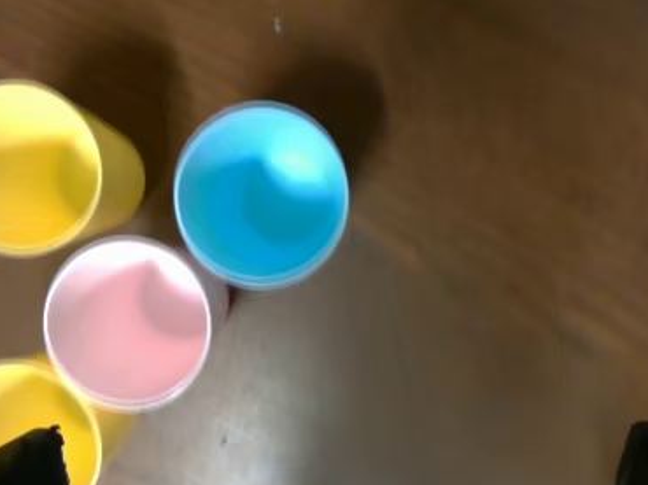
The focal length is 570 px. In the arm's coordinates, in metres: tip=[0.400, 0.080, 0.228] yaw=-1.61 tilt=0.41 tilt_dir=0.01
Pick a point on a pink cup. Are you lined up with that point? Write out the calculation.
Pink cup: pixel (135, 312)
Spot straight below the gripper: (336, 292)
Offset right in the image ≈ -0.109 m
Offset up in the image ≈ -0.009 m
Image right, in the arm's axes = (cos(yaw), sin(yaw)) = (cos(-1.61), sin(-1.61)) = (-0.039, -0.999)
Image up, in the arm's axes = (-sin(yaw), cos(yaw)) = (0.999, -0.039)
Move = offset right · image right + offset up · image up = -0.109 · (-0.039, -0.999) + (-0.009) · (0.999, -0.039) = (-0.005, 0.109) m
New position = tip + move = (0.400, 0.080) + (-0.005, 0.109) = (0.395, 0.189) m
Length of the move = √((-0.005)² + 0.109²) = 0.109 m
Lined up (within 0.02 m)? 0.109 ≥ 0.02, so no
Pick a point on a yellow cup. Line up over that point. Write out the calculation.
Yellow cup: pixel (37, 167)
Spot straight below the gripper: (336, 292)
Offset right in the image ≈ -0.168 m
Offset up in the image ≈ 0.070 m
Image right, in the arm's axes = (cos(yaw), sin(yaw)) = (cos(-1.61), sin(-1.61)) = (-0.039, -0.999)
Image up, in the arm's axes = (-sin(yaw), cos(yaw)) = (0.999, -0.039)
Move = offset right · image right + offset up · image up = -0.168 · (-0.039, -0.999) + 0.070 · (0.999, -0.039) = (0.076, 0.165) m
New position = tip + move = (0.400, 0.080) + (0.076, 0.165) = (0.476, 0.245) m
Length of the move = √(0.076² + 0.165²) = 0.182 m
Already lined up (within 0.02 m)? 0.182 ≥ 0.02, so no
